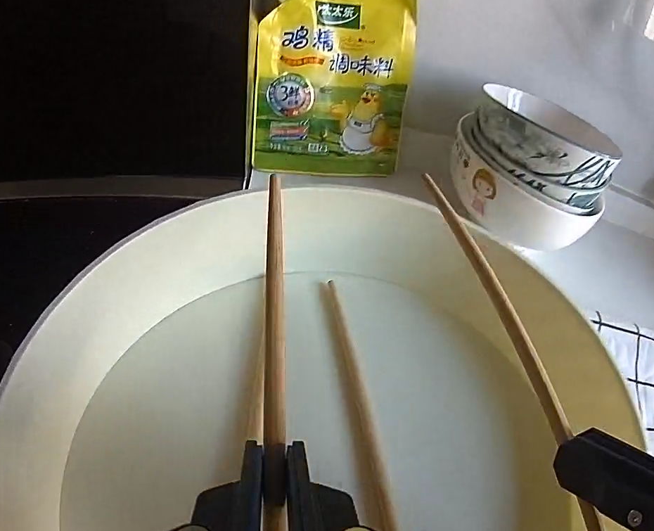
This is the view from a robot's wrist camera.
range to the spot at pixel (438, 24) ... 30.9cm.
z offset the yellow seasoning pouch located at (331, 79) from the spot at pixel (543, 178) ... 6.0cm.
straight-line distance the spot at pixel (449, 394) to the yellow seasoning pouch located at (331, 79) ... 25.0cm.
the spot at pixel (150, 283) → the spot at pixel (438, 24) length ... 29.7cm.
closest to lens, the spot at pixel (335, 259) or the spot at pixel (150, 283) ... The spot at pixel (150, 283).
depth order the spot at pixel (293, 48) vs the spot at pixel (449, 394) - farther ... The spot at pixel (293, 48).
